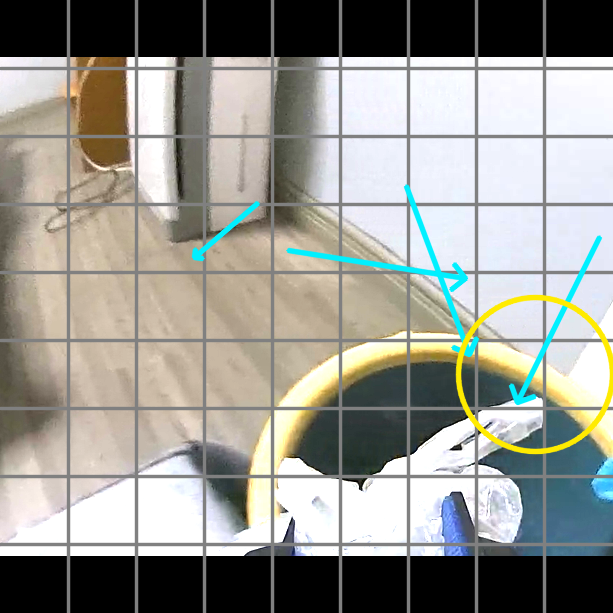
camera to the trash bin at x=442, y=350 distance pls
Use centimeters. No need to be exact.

31 centimetres

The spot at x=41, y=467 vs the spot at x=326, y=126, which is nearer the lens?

The spot at x=41, y=467

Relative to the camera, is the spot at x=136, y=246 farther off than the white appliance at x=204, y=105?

Yes

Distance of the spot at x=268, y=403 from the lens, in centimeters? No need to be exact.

60 centimetres

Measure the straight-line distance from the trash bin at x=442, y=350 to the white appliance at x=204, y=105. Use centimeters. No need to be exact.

71 centimetres

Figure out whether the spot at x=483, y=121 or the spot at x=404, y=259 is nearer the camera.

The spot at x=483, y=121

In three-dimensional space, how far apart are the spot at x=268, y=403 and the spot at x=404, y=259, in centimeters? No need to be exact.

35 centimetres

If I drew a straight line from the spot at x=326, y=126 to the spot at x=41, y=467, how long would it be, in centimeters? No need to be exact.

76 centimetres

